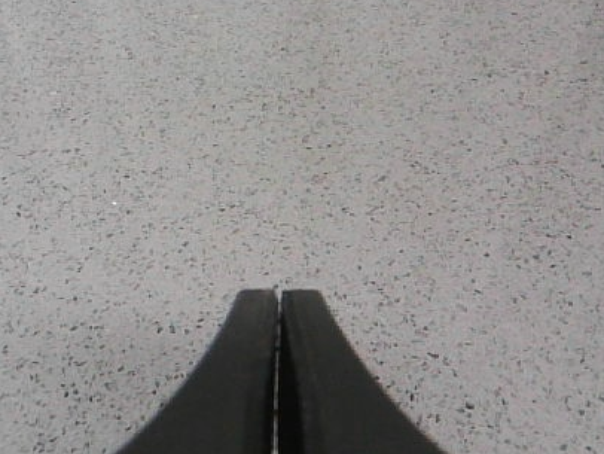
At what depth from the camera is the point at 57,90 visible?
412 millimetres

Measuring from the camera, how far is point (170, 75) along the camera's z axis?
420mm

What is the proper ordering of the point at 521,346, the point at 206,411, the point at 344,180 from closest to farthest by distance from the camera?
the point at 206,411 → the point at 521,346 → the point at 344,180

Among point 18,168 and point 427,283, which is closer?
point 427,283

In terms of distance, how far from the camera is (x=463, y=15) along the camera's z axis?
456mm

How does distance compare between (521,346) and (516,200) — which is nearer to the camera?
(521,346)

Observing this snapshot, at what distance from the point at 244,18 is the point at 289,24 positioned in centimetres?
3.0

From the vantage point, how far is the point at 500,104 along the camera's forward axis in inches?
15.78

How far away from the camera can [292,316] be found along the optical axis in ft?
0.34

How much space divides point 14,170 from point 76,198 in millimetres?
42

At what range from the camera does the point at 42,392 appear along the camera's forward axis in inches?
11.48

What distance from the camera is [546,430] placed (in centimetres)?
28.3

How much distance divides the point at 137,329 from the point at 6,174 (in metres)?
0.12

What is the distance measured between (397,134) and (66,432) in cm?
21.5

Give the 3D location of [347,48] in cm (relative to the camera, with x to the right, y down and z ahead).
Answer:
(2.7, -10.7, 43.5)

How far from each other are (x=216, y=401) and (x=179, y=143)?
312 millimetres

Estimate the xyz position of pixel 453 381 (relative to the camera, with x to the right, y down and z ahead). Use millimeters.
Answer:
(59, 60, 295)

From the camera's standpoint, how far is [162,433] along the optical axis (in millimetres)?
75

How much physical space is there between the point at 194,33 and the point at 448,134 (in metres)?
0.17

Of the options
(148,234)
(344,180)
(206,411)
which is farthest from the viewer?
(344,180)

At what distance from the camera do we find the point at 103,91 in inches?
16.17

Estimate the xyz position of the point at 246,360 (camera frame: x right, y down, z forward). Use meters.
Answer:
(-0.007, 0.016, 0.090)

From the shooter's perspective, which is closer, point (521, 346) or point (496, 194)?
point (521, 346)
